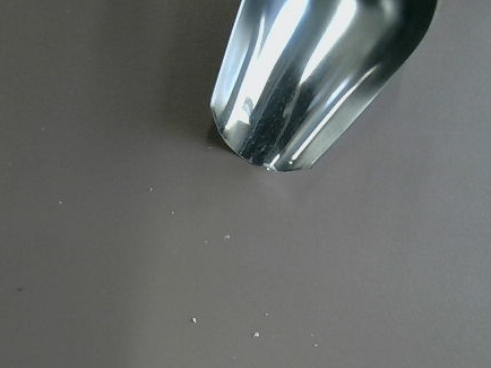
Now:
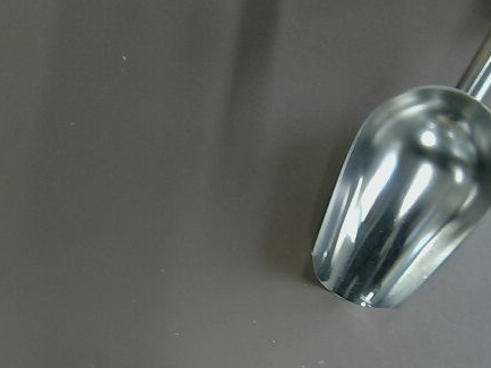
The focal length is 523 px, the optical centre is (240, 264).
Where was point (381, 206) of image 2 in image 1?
[292, 48]
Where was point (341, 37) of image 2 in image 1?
out of view
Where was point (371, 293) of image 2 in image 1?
[281, 155]
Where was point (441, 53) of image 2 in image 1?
out of view
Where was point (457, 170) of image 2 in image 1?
[385, 3]
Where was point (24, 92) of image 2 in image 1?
out of view
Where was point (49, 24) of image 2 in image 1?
out of view
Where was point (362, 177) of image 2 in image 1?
[268, 10]
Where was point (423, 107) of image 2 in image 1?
out of view
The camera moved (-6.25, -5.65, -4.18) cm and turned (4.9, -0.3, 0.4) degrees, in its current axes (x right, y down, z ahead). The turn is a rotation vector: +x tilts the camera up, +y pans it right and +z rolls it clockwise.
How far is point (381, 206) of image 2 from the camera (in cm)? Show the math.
In image 1: (292, 48)
Lens distortion: small
Without the rotation = (292, 48) rotated by (-4.9, 0.3, -0.4) degrees = (292, 98)
Shift in y = 98 − 206 = -108 px
Pixels from centre = 98 − 264 = -166 px
Depth = (focal length × move down − pixels from centre × move ahead) / shift = (523 × (-5.65) − (-166) × (-4.18)) / (-108) = (-2954.95 − 693.88) / (-108) = -3648.83 / (-108) = 33.8 cm
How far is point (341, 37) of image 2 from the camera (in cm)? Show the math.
In image 1: out of view, so can't triangulate
Estimated depth ≈ 36.2 cm
